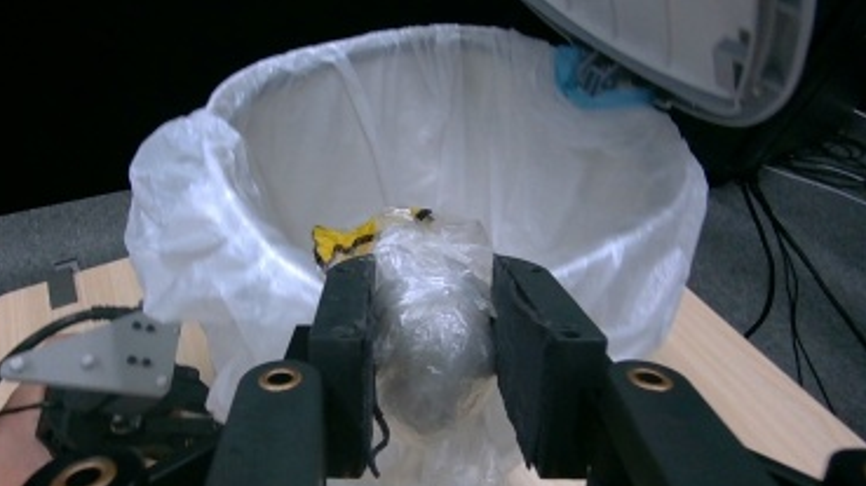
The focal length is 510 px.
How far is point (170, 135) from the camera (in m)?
0.229
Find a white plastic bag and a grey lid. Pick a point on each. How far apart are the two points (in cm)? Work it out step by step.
White plastic bag: at (411, 116), depth ~ 31.7 cm
Grey lid: at (709, 36), depth ~ 18.7 cm
Gap in the image plane ~ 10.5 cm
Depth gap = 31.7 - 18.7 = 13.0 cm
Straight-line distance = sqrt(gap in the image plane**2 + depth gap**2) = sqrt(10.5**2 + 13.0**2) = 16.7 cm
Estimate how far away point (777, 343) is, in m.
1.269
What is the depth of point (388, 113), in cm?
30.8
